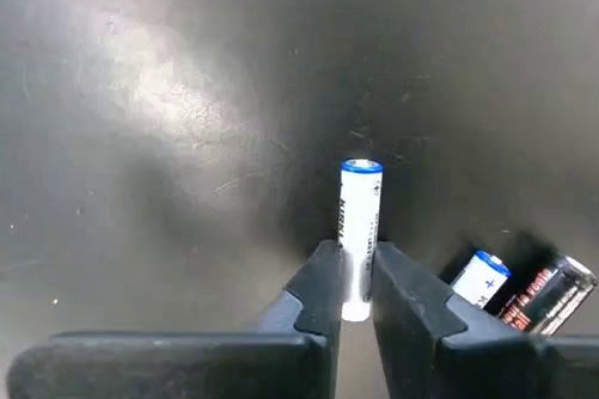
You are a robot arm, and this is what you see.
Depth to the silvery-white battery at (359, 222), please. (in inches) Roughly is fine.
About 4 inches
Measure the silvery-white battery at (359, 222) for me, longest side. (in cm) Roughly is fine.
About 4 centimetres
